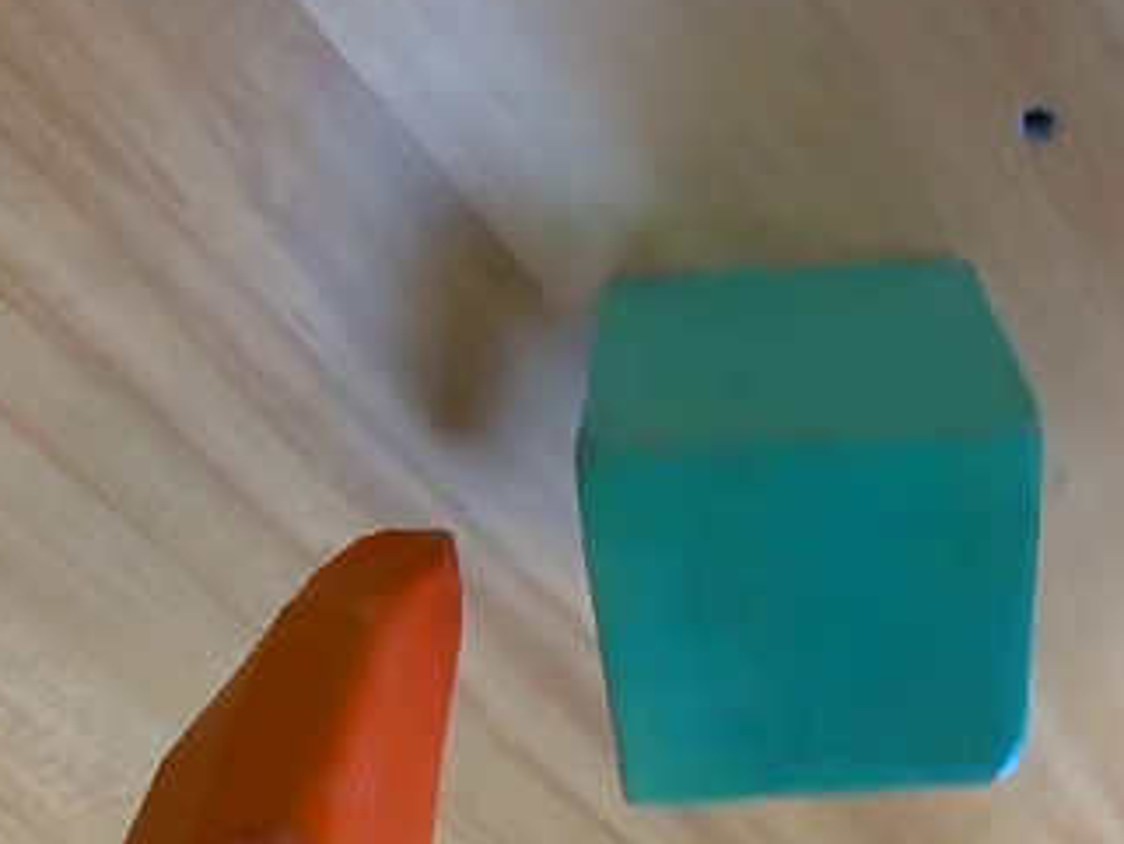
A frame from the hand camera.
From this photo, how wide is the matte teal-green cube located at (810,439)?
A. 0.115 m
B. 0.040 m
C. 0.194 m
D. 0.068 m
B. 0.040 m
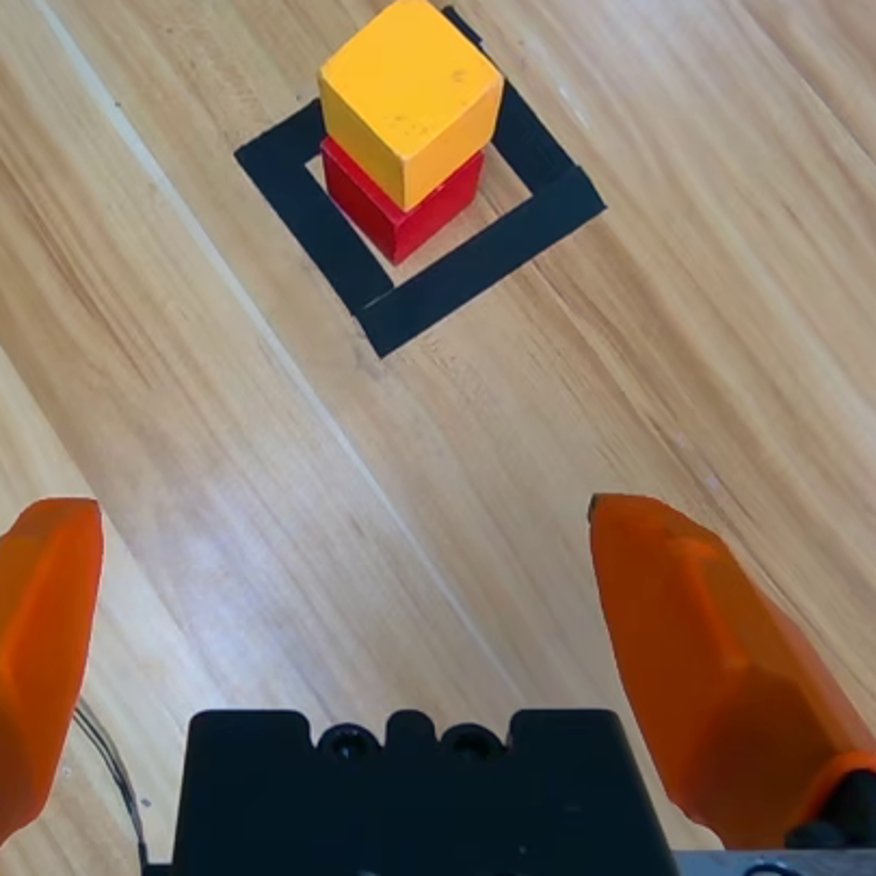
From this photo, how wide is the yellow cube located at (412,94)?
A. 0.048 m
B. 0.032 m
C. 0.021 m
A. 0.048 m
